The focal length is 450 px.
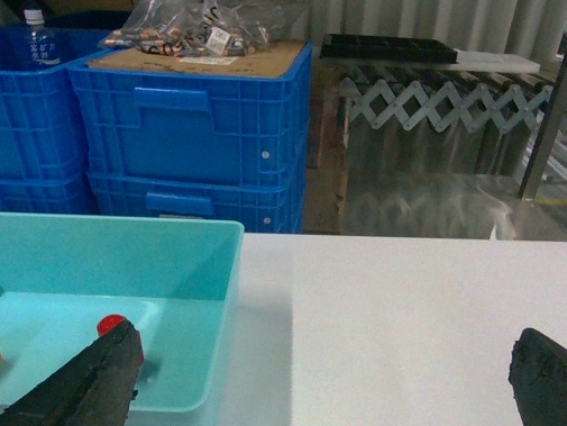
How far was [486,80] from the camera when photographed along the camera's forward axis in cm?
156.6

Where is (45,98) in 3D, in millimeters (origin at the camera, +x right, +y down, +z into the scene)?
(-323, -155, 618)

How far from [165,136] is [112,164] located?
102 millimetres

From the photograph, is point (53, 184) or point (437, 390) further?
point (53, 184)

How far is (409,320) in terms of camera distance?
494 millimetres

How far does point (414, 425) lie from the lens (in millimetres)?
372

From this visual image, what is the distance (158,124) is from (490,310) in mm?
499

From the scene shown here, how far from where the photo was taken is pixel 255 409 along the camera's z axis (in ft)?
1.244

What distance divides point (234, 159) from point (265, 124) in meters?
0.071

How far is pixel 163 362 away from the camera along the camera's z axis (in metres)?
0.416

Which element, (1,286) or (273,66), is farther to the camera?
(273,66)

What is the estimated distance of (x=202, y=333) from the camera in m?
0.452

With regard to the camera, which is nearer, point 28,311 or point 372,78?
point 28,311

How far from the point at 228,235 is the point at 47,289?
0.219m

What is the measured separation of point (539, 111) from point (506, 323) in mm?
1339

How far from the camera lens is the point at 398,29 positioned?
1998mm

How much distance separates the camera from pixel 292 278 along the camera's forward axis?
0.555 metres

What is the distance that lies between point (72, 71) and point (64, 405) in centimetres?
65.8

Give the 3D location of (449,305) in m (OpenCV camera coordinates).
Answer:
(0.193, 0.108, 0.521)

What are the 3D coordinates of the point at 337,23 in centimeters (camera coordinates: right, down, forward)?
(23.5, -83.3, 202.7)

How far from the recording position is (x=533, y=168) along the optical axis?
1349 millimetres

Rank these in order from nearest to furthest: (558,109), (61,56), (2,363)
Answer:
1. (2,363)
2. (61,56)
3. (558,109)

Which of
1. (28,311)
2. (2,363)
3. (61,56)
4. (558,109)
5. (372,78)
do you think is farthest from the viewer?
(372,78)
